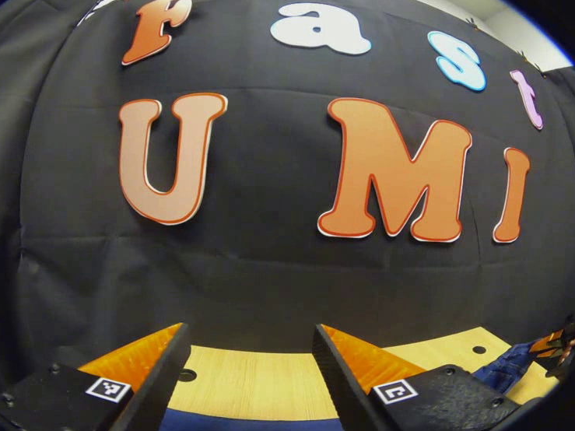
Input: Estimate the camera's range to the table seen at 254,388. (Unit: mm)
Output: The depth is 446mm.
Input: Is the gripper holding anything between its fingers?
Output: No, the gripper is not holding anything between its fingers.
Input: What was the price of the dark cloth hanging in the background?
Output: The price of the dark cloth cannot be determined from the photo.
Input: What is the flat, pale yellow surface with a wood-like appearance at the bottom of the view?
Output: It appears to be a wooden tabletop.
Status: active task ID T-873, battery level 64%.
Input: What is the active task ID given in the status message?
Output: The active task ID is T-873.
